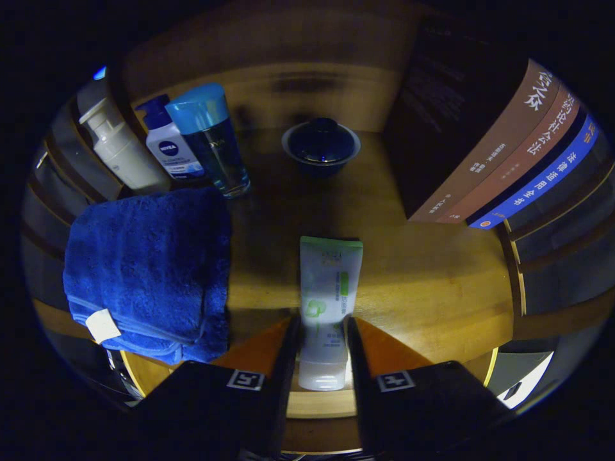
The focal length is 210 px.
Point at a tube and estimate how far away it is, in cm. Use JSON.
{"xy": [329, 257], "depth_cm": 17.8}
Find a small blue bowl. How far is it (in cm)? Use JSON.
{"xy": [320, 143], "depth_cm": 17.2}
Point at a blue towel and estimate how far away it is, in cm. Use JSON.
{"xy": [150, 241], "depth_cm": 11.2}
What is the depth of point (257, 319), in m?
0.161
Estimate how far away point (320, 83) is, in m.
0.176
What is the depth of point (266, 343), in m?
0.100
